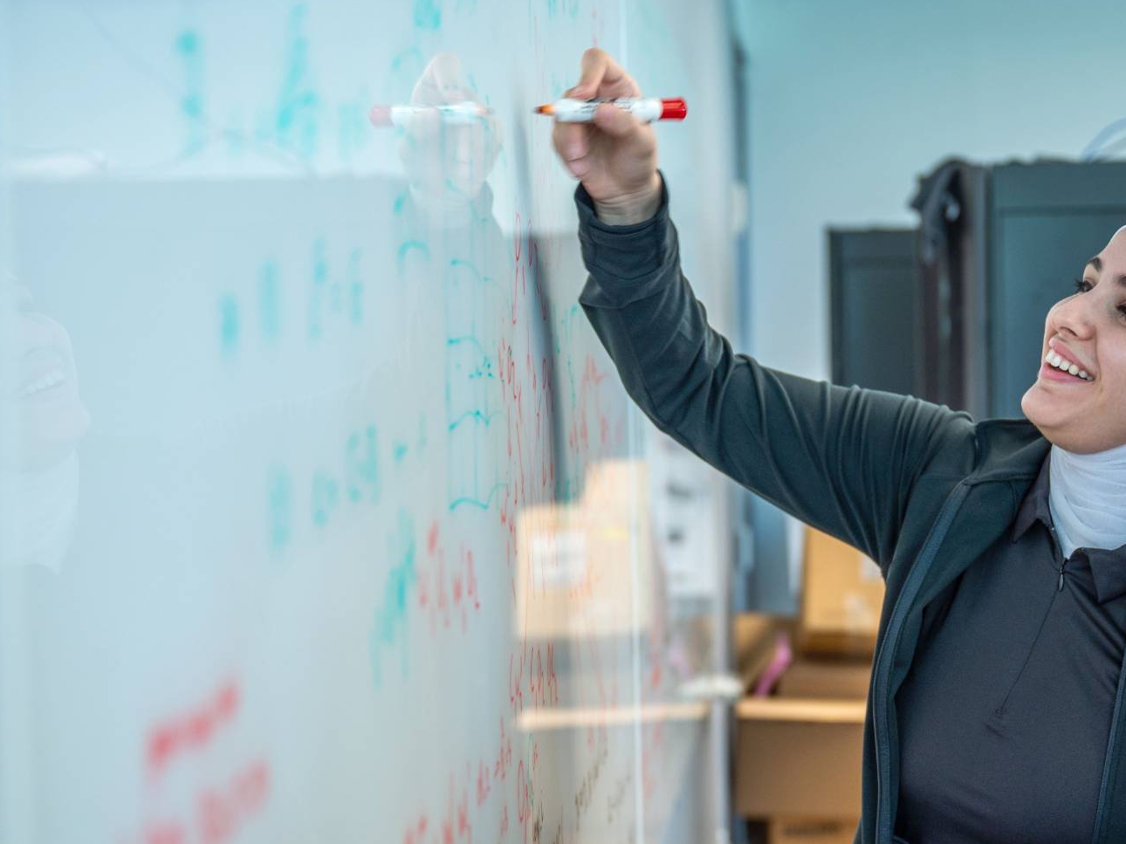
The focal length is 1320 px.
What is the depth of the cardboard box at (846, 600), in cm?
322.9
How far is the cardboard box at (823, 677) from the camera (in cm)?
310.2
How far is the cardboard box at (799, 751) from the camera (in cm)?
301.2
